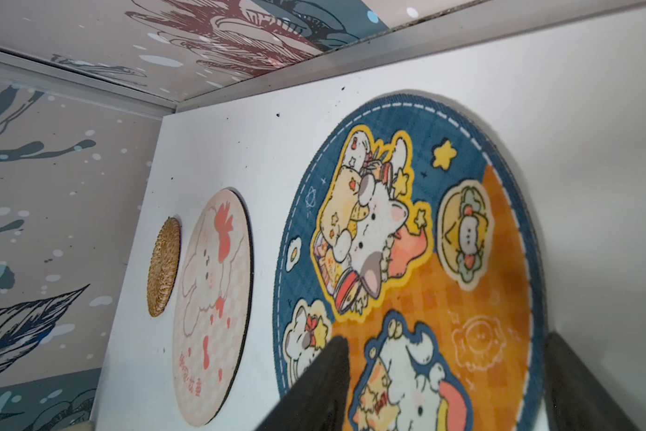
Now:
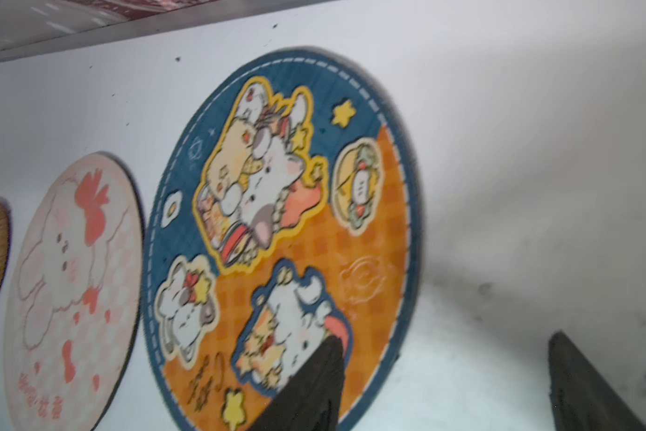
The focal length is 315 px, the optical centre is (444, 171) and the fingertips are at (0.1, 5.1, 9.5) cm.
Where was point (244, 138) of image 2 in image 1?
[350, 186]
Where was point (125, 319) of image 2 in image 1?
[238, 328]
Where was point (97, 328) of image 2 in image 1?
[222, 331]
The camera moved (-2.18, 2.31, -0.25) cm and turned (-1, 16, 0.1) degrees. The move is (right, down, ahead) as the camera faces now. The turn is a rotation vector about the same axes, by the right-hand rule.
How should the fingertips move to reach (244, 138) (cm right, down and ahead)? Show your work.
Match in image 1: (350, 186)
Lens distortion: small
Without the rotation = (350, 186) rotated by (1, -16, -0.1) degrees = (243, 182)
Disparity in y = 182 − 138 = 44 px
Pixels from centre = 182 − 171 = 11 px
Depth = (focal length × move down − pixels from centre × move ahead) ÷ disparity = (315 × 2.31 − 11 × (-0.25)) ÷ 44 = (727.65 − (-2.75)) ÷ 44 = 730.4 ÷ 44 = 16.6 cm
Right of the camera ≈ -10.6 cm
Down from the camera ≈ -1.6 cm
From the fingertips = (right, down, depth) − fingertips = (-10.6, -1.6, 16.6) − (0.1, 5.1, 9.5) = (-10.7, -6.7, 7.1) cm
Between the fingers? no
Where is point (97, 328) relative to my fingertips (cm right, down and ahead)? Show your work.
Match in image 1: (222, 331)
Lens distortion: small, but non-square pixels can throw off triangulation
Depth ≈ 19.3 cm
Right of the camera ≈ -21.3 cm
Down from the camera ≈ 9.0 cm
From the fingertips = (right, down, depth) − fingertips = (-21.3, 9.0, 19.3) − (0.1, 5.1, 9.5) = (-21.4, 3.9, 9.8) cm
Between the fingers? no
